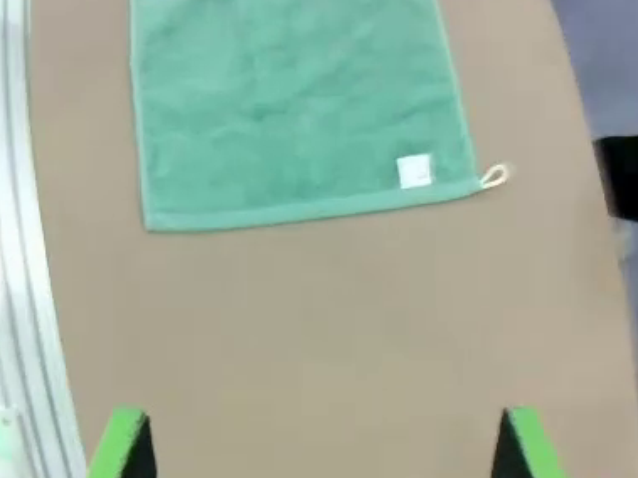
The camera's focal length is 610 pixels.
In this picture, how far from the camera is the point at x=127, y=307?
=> Depth: 0.565 m.
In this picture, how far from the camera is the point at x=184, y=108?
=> Depth: 0.597 m.
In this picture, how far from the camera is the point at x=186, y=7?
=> Depth: 0.612 m.
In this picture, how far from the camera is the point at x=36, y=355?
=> Depth: 0.679 m.
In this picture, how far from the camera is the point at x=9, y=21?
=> Depth: 0.729 m.
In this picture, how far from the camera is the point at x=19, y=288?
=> Depth: 0.688 m.
